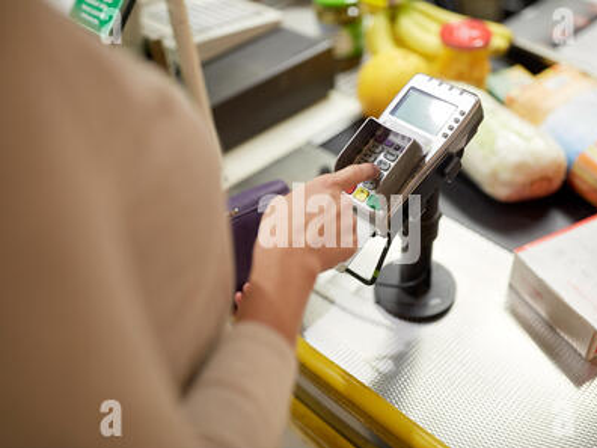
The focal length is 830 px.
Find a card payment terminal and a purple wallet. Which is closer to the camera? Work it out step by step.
Card payment terminal: pixel (409, 144), depth: about 75.6 cm
Purple wallet: pixel (249, 222), depth: about 90.3 cm
Comparison: 75.6 < 90.3
Closer to the camera: card payment terminal
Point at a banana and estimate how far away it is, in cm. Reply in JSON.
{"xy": [416, 35], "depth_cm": 121.5}
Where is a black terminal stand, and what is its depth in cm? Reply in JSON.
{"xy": [424, 273], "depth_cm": 92.0}
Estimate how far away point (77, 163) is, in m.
0.504
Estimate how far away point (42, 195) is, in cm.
50.1
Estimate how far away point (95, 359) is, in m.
0.520
